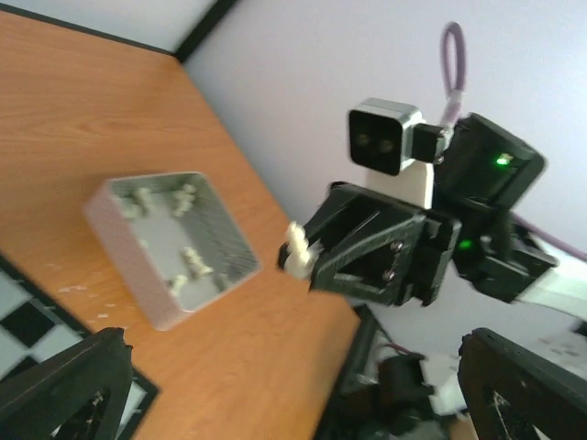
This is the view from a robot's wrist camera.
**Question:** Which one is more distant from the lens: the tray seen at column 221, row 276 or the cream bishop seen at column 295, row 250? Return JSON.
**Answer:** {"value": "tray"}

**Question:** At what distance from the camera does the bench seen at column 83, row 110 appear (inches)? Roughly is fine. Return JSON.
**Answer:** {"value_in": 19}

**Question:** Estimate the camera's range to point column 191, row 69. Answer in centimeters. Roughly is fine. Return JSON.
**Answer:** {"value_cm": 85}

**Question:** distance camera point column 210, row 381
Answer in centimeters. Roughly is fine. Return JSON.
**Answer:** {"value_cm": 40}

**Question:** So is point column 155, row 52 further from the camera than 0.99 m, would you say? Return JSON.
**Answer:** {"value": false}

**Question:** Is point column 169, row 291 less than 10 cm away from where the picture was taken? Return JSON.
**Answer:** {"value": false}

